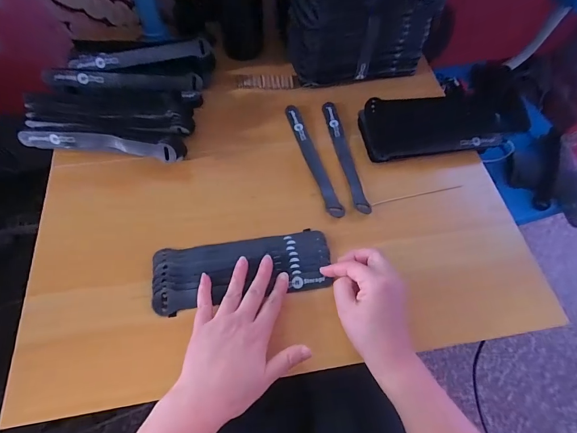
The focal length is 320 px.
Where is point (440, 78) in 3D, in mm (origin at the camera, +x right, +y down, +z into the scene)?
(339, -307, 721)

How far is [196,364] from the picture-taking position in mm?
280

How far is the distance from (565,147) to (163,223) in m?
0.768

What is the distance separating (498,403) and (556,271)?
0.514 metres

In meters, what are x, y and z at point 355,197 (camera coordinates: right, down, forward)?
(0.090, -0.026, 0.435)

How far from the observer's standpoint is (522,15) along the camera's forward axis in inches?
41.18

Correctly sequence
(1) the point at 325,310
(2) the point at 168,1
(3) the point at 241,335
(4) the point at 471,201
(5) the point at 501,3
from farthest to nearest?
(5) the point at 501,3, (2) the point at 168,1, (4) the point at 471,201, (1) the point at 325,310, (3) the point at 241,335

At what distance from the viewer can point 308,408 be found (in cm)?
40.8

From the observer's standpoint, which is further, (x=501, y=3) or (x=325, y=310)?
(x=501, y=3)

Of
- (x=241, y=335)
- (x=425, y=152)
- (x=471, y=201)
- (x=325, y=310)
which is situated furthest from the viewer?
(x=425, y=152)

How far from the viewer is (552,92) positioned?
1.121m

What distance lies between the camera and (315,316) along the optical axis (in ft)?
1.174

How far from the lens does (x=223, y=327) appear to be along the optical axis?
0.311m

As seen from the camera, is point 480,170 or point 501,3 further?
point 501,3

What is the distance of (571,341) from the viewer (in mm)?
906

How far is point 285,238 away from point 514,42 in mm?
1191

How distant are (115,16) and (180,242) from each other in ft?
1.635

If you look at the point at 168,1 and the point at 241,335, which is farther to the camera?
the point at 168,1

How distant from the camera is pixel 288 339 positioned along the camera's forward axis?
1.156 ft

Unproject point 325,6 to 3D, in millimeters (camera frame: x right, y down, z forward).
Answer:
(53, -299, 462)

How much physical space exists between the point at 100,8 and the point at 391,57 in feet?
1.793

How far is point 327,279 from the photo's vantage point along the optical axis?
373 millimetres

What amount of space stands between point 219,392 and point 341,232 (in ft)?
0.773
